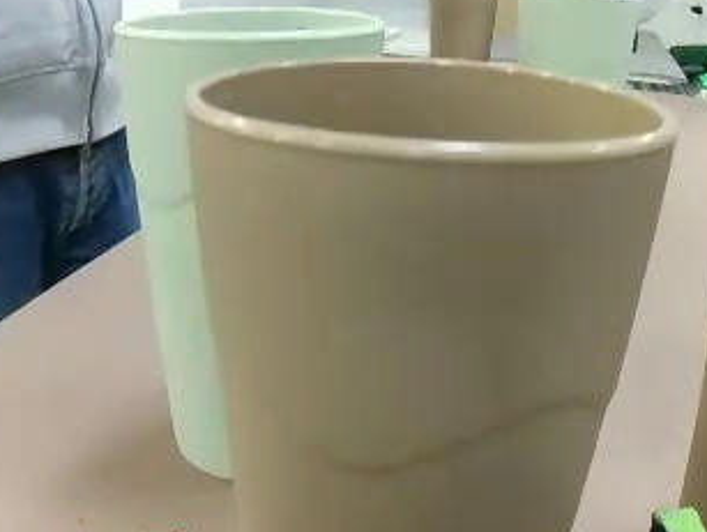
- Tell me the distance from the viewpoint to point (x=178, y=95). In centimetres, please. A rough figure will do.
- approximately 24 centimetres
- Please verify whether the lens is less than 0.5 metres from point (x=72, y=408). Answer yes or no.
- yes
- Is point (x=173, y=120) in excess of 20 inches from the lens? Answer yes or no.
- no
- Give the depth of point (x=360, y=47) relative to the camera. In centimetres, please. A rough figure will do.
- approximately 24 centimetres
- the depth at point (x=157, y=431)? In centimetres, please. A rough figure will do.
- approximately 32 centimetres
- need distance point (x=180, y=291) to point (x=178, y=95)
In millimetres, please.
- approximately 67 millimetres
